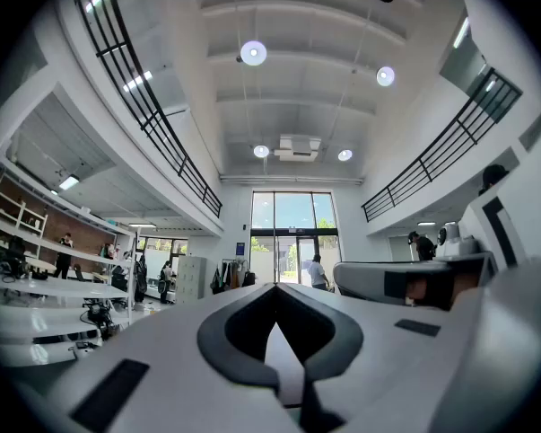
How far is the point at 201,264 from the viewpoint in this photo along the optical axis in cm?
416.0

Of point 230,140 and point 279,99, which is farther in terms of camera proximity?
point 230,140

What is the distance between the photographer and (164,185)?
2017 mm

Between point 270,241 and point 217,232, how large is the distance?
1972mm

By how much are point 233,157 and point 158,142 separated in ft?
12.684

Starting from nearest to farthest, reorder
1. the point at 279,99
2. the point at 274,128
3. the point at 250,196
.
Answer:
the point at 279,99 < the point at 274,128 < the point at 250,196

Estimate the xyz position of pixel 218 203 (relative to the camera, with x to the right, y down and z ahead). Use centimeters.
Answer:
(-201.1, -50.3, 504.6)

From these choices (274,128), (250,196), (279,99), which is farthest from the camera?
(250,196)

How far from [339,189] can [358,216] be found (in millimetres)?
1425

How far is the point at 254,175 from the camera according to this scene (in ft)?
17.379

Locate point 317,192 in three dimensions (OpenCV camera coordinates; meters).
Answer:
(2.086, -1.071, 5.808)

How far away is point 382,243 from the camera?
472.9 centimetres

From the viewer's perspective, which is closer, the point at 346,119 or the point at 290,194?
the point at 346,119

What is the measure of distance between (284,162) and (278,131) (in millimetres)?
1429

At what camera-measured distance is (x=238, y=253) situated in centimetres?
464.9

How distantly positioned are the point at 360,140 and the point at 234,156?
537.6cm

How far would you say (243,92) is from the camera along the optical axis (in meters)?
3.409

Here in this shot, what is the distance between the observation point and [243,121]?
13.705 ft

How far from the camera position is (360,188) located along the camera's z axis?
222.19 inches

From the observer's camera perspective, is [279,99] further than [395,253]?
No

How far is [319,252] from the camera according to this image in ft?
16.148

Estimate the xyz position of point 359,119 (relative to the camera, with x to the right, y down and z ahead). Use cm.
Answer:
(318.2, -350.5, 371.9)

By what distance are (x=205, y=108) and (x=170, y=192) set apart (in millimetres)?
2948
